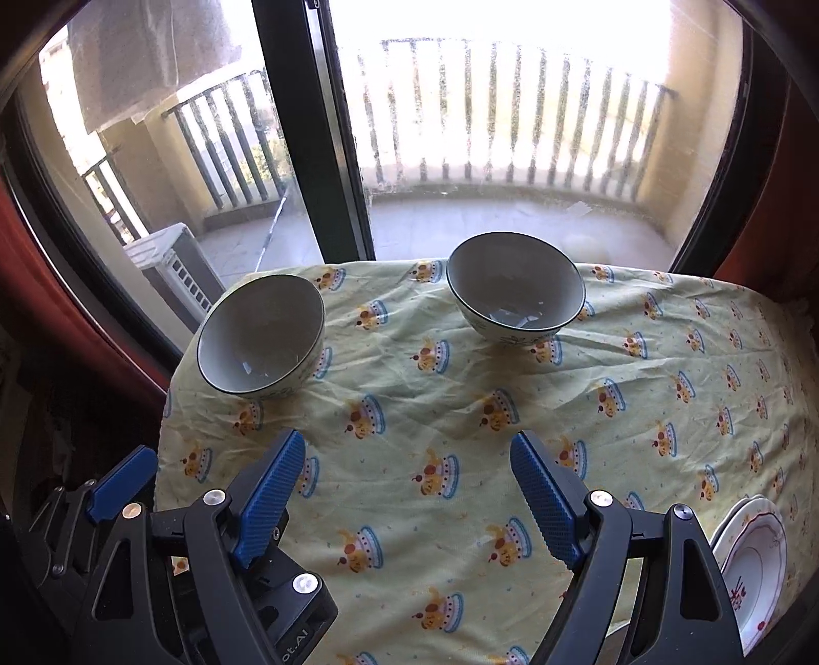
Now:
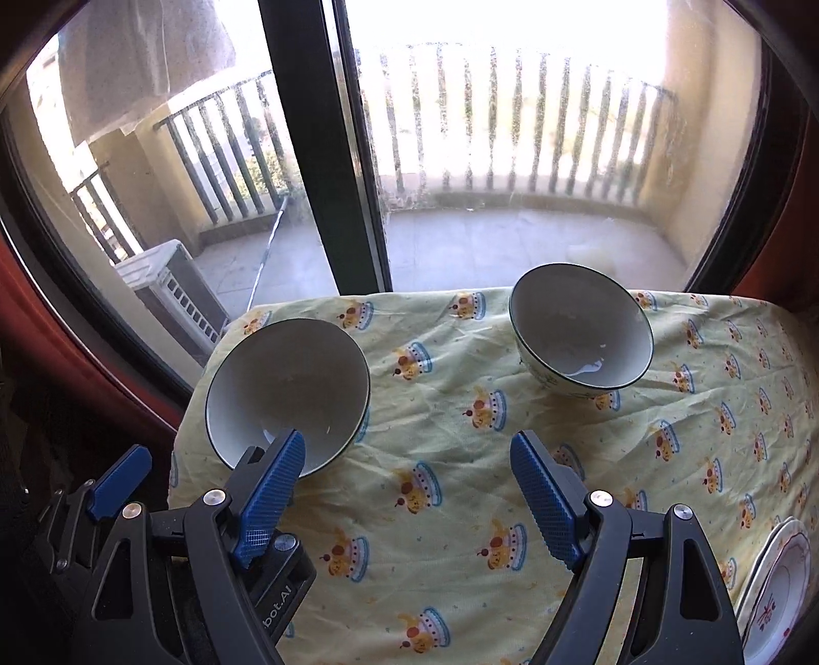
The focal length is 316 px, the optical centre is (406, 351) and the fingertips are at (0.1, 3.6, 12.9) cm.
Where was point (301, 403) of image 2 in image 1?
[274, 344]
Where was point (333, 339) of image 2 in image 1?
[302, 289]
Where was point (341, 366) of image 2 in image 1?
[306, 311]
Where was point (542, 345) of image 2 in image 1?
[481, 301]
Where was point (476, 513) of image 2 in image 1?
[414, 442]
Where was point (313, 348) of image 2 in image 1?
[286, 297]
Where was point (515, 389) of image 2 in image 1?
[459, 339]
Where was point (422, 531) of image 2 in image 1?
[365, 455]
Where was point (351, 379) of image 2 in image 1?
[313, 320]
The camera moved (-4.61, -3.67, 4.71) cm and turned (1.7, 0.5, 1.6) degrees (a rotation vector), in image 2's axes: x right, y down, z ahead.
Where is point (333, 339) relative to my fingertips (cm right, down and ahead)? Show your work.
Match in image 1: (302, 289)
Lens distortion: too large to triangulate
Depth by eye ~ 23.0 cm
Right of the camera = (x - centre x) * depth / focal length = (333 - 406) * 23.0 / 316 = -5.3 cm
Down from the camera = (y - centre y) * depth / focal length = (339 - 351) * 23.0 / 316 = -0.9 cm
From the fingertips = (right, down, depth) - fingertips = (-5.3, -0.9, 23.0) - (0.1, 3.6, 12.9) = (-5.4, -4.5, 10.1) cm
Between the fingers? no
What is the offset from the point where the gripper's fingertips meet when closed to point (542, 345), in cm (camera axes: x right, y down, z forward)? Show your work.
Match in image 1: (481, 301)
Lens distortion: too large to triangulate
Depth by eye ~ 25.3 cm
Right of the camera ~ 11.6 cm
Down from the camera ~ -0.5 cm
From the fingertips = (right, down, depth) - fingertips = (11.6, -0.5, 25.3) - (0.1, 3.6, 12.9) = (11.5, -4.1, 12.4) cm
Between the fingers? no
